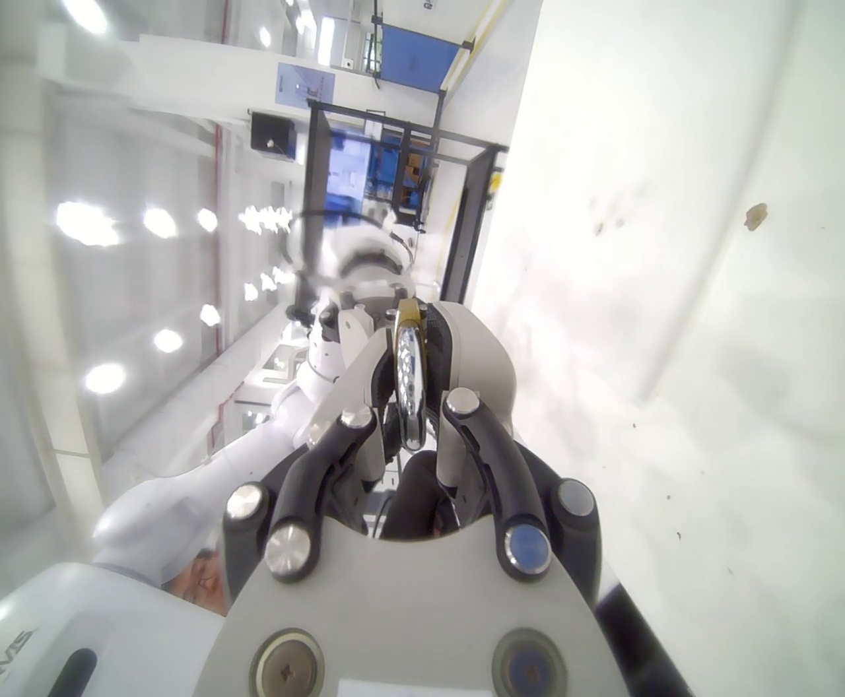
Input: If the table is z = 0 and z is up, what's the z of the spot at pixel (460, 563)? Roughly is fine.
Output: It's 17cm up.
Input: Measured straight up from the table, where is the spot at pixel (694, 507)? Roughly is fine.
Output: Its height is 0cm.
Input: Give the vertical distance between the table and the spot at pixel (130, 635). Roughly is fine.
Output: Its height is 38cm.
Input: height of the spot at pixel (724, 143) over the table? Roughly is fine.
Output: Its height is 0cm.
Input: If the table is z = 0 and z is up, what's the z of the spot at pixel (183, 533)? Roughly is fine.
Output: It's 41cm up.
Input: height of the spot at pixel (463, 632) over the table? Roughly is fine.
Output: Its height is 17cm.
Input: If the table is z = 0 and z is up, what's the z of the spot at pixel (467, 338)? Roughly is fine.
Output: Its height is 16cm.
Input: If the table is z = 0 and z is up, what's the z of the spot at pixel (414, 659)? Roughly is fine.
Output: It's 18cm up.
